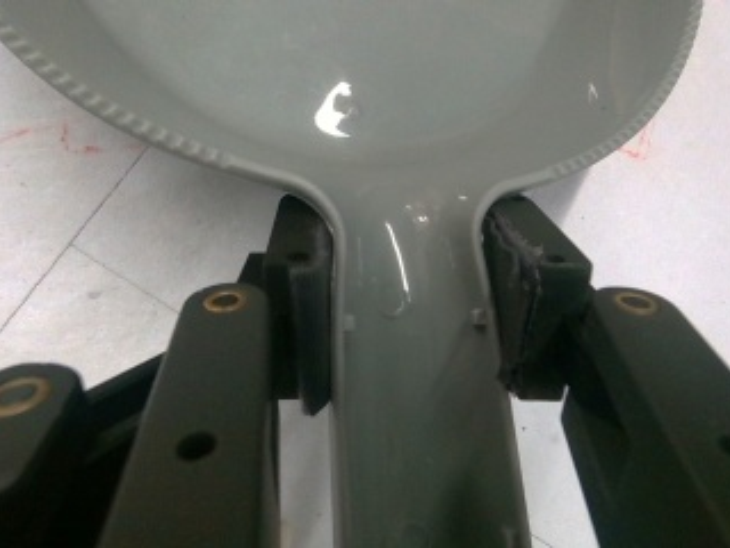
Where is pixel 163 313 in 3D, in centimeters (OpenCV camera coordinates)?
(-4.8, 1.0, 11.9)

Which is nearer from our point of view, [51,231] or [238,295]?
[238,295]

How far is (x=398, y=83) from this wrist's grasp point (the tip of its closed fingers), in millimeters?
48

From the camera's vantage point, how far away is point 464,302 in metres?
0.092

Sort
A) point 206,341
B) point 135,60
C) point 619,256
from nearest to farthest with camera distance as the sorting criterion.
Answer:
point 206,341 → point 135,60 → point 619,256

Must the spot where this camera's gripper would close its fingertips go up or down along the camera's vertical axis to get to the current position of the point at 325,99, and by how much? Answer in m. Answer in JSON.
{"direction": "up", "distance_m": 0.038}

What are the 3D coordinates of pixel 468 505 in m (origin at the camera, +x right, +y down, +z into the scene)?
(0.017, 0.038, 0.080)

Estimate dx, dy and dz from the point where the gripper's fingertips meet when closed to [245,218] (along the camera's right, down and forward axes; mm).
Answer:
(-36, -10, 18)

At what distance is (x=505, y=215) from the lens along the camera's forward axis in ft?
0.308

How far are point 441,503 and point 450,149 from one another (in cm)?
8.1

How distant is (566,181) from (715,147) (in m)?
0.060

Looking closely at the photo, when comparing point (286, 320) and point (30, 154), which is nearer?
point (286, 320)

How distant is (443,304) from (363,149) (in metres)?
0.049

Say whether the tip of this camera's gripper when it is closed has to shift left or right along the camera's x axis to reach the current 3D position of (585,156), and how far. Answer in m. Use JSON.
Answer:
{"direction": "right", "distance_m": 0.041}

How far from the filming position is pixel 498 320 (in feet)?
0.295

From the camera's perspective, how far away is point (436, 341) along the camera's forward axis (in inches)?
3.53

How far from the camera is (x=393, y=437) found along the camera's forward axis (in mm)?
84

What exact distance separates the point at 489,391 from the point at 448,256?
0.026m

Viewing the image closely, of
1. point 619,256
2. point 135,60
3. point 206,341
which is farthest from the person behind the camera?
point 619,256

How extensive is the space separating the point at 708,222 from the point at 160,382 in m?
0.171

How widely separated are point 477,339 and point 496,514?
29 millimetres

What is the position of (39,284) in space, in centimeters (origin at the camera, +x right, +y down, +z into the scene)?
(-7.4, 0.2, 11.3)

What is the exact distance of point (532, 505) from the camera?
5.25 inches

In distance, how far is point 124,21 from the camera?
109 millimetres

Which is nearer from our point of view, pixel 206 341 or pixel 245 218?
pixel 206 341

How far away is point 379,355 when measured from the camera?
0.293 ft

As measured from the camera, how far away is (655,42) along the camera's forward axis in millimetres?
119
